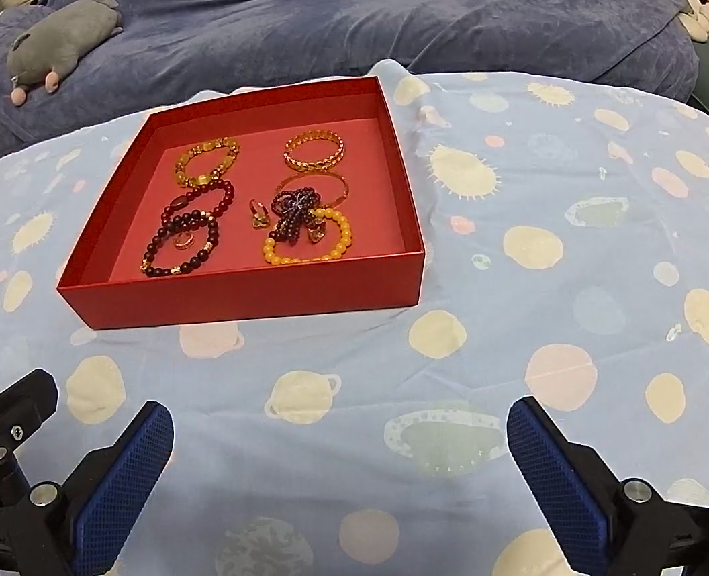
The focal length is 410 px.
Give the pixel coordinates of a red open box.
(244, 295)

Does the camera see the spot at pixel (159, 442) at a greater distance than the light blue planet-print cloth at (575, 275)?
Nope

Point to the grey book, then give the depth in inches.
I can't find the grey book in this picture.

